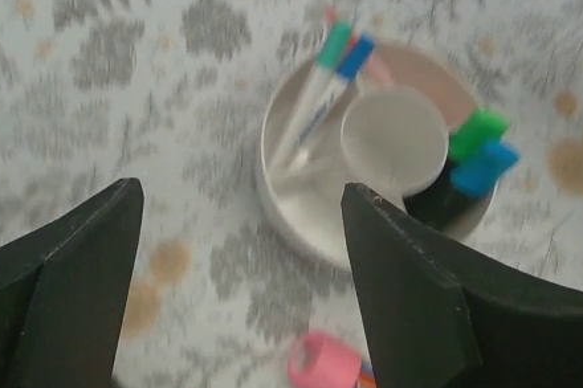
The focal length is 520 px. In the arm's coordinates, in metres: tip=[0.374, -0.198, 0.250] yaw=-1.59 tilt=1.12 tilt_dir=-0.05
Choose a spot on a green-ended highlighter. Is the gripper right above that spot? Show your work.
Green-ended highlighter: pixel (330, 54)
Spot straight below the gripper: (219, 231)
Error right in the image ≈ 0.065 m
Error up in the image ≈ 0.104 m
Image right, in the arm's axes = (cos(yaw), sin(yaw)) = (cos(-1.59), sin(-1.59)) = (-0.019, -1.000)
Image up, in the arm's axes = (-sin(yaw), cos(yaw)) = (1.000, -0.019)
Move = error right × image right + error up × image up = 0.065 × (-0.019, -1.000) + 0.104 × (1.000, -0.019) = (0.103, -0.067) m
New position = tip + move = (0.374, -0.198) + (0.103, -0.067) = (0.477, -0.265) m
Distance to move = √(0.103² + (-0.067)²) = 0.123 m
Lined up (within 0.02 m)? 0.123 ≥ 0.02, so no
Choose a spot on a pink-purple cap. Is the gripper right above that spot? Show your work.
Pink-purple cap: pixel (325, 366)
Spot straight below the gripper: (219, 231)
Error right in the image ≈ 0.068 m
Error up in the image ≈ -0.086 m
Image right, in the arm's axes = (cos(yaw), sin(yaw)) = (cos(-1.59), sin(-1.59)) = (-0.019, -1.000)
Image up, in the arm's axes = (-sin(yaw), cos(yaw)) = (1.000, -0.019)
Move = error right × image right + error up × image up = 0.068 × (-0.019, -1.000) + (-0.086) × (1.000, -0.019) = (-0.087, -0.066) m
New position = tip + move = (0.374, -0.198) + (-0.087, -0.066) = (0.287, -0.264) m
Distance to move = √((-0.087)² + (-0.066)²) = 0.109 m
Lined up (within 0.02 m)? 0.109 ≥ 0.02, so no
